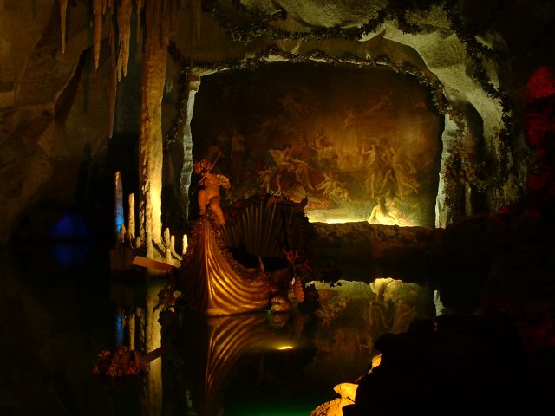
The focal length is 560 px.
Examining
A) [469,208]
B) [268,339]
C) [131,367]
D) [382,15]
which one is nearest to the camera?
[131,367]

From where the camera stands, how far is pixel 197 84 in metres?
13.7

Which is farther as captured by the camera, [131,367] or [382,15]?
[382,15]

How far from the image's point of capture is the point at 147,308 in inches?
277

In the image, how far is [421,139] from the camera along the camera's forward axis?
14.2 m

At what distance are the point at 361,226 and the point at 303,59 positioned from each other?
424 cm

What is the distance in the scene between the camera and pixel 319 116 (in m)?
14.4

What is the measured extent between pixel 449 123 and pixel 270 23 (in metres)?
5.11

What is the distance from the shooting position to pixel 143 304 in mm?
7301

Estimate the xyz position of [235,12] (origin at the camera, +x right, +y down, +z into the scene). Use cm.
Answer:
(-93, -431, 1236)

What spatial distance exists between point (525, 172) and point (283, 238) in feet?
19.0

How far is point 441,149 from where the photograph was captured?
14.1 meters

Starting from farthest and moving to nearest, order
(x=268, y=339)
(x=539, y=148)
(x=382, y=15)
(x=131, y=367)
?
1. (x=382, y=15)
2. (x=539, y=148)
3. (x=268, y=339)
4. (x=131, y=367)

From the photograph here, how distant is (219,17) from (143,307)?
757 cm

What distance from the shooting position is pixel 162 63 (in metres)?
9.79

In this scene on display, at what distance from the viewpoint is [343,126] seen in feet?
47.1

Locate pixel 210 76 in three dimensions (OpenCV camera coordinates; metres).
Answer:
(-1.71, -3.35, 14.32)

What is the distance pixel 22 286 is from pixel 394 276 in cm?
635

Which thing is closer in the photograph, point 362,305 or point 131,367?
point 131,367

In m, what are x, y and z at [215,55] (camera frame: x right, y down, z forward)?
(-1.47, -3.62, 13.28)

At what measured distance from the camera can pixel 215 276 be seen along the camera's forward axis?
261 inches

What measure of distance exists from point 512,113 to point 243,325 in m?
7.85

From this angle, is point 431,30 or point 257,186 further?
point 257,186
